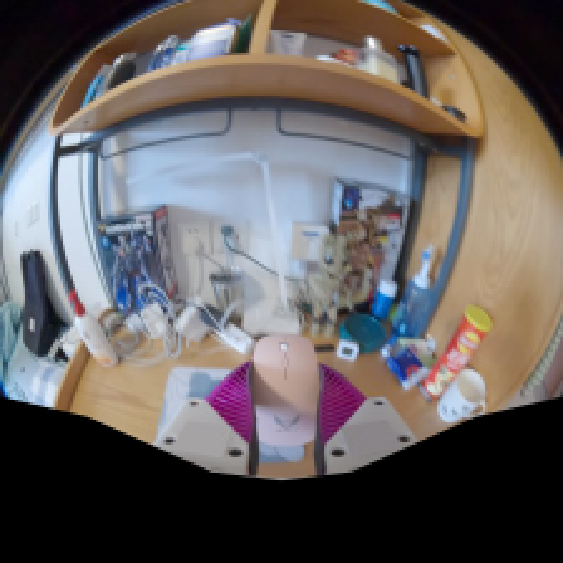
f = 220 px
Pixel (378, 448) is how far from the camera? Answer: 0.060 m.
